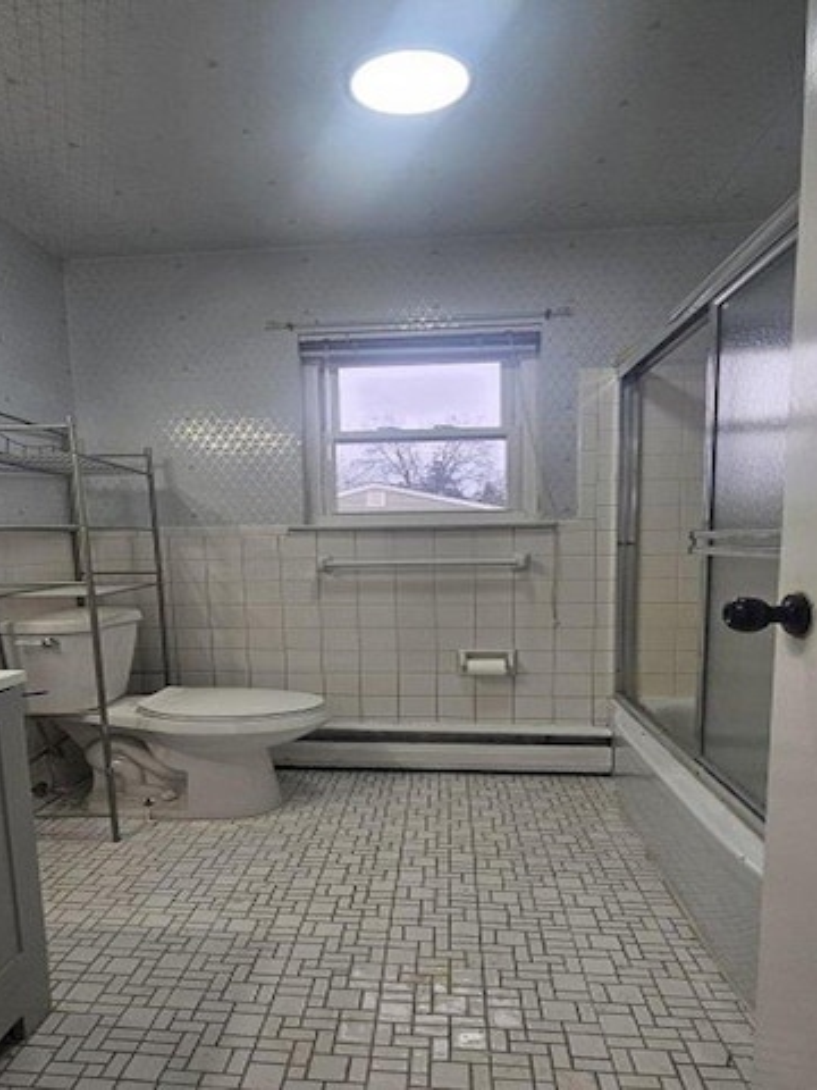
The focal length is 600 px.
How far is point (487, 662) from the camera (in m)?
2.300
